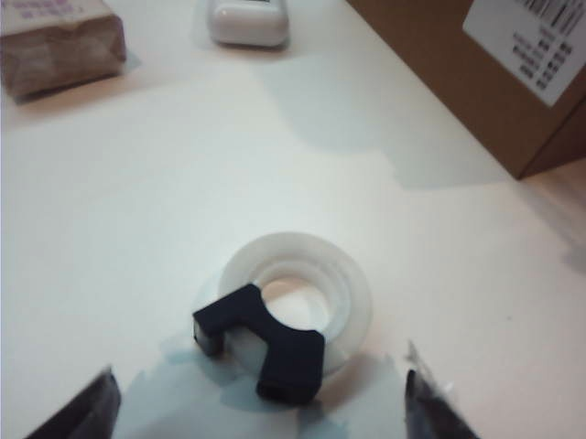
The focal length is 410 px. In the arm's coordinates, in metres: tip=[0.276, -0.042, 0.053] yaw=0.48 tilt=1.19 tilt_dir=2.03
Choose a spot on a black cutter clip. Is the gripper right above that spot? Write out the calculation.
Black cutter clip: at (295, 355)
Spot straight below the gripper: (259, 420)
Error right in the picture: about 0.008 m
Error up in the picture: about 0.014 m
Picture right, in the arm's axes = (cos(yaw), sin(yaw)) = (cos(0.48), sin(0.48)) = (0.887, 0.462)
Picture up, in the arm's axes = (-sin(yaw), cos(yaw)) = (-0.462, 0.887)
Move = error right * picture right + error up * picture up = 0.008 * (0.887, 0.462) + 0.014 * (-0.462, 0.887) = (0.001, 0.016) m
New position = tip + move = (0.276, -0.042) + (0.001, 0.016) = (0.277, -0.026) m
Length of the move = sqrt(0.001^2 + 0.016^2) = 0.016 m
Lined up (within 0.02 m)? 0.016 < 0.02, so yes
